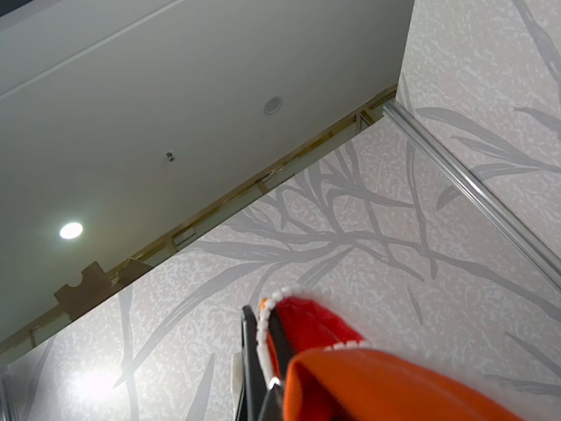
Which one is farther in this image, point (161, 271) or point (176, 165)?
point (176, 165)

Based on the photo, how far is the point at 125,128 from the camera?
6.295 feet

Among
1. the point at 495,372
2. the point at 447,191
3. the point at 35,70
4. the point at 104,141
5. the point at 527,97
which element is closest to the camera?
the point at 527,97

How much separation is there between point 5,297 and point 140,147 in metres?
1.243

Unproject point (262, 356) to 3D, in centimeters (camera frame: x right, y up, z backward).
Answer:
(-0.6, -4.5, -12.9)

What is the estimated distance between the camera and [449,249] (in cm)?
78.6

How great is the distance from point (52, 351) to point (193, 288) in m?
0.315

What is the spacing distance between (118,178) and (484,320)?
6.446 ft

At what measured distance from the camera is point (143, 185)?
2.305m

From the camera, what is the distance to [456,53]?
66.3 centimetres

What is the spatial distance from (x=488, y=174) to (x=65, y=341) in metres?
0.948

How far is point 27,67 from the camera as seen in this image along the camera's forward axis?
1.462m

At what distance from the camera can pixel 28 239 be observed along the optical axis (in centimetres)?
211.3

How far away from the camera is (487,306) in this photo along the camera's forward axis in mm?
733

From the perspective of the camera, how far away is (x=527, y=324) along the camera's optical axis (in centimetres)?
70.9

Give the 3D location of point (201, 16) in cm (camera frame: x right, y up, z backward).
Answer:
(-36.2, 83.7, -169.1)

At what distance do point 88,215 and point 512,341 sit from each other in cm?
218.9

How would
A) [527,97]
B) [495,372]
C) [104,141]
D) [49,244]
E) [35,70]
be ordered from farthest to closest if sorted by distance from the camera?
[49,244] → [104,141] → [35,70] → [495,372] → [527,97]

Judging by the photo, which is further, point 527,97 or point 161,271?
point 161,271

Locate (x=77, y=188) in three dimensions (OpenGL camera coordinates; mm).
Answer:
(-1084, 116, -2037)

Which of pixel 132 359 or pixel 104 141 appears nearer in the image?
pixel 132 359

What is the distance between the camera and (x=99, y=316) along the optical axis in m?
0.836
